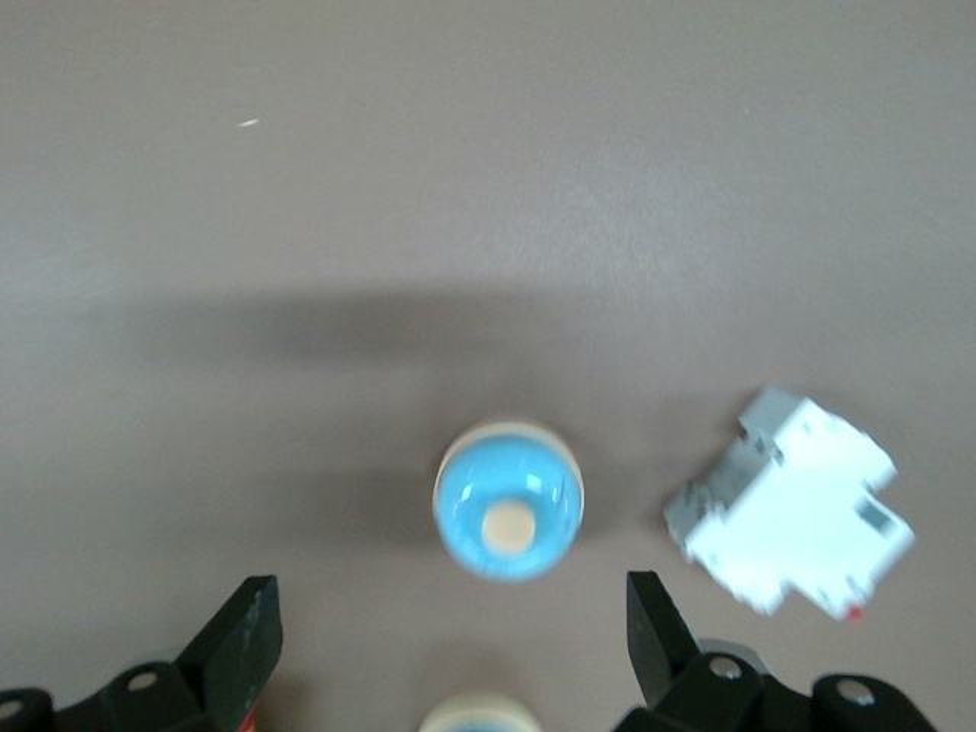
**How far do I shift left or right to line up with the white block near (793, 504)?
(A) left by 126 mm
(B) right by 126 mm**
(B) right by 126 mm

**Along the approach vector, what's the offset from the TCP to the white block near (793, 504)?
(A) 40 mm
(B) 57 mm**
(B) 57 mm

